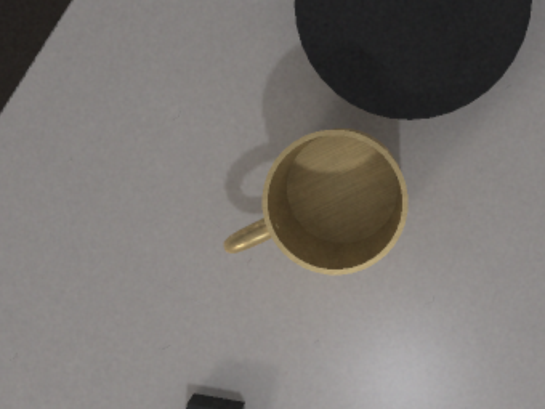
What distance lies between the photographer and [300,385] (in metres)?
0.50

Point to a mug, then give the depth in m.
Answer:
(331, 202), 0.477 m

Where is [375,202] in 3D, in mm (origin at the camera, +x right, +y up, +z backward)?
(69, 1, -473)

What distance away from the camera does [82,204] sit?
0.51 m

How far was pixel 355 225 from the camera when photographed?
47.6 centimetres

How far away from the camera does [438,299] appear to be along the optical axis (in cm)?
47.8

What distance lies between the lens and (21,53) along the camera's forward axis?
44.60 inches

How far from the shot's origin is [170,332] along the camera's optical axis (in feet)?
1.67

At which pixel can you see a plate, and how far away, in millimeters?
(412,0), 454 millimeters

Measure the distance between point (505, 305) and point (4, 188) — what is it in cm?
35.6

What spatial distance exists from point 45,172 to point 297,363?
8.67 inches

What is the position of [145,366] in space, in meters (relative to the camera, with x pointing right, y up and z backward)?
(-0.090, -0.115, -0.514)

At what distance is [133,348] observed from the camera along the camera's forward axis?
51.3 cm

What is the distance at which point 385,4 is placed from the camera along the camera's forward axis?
457 mm
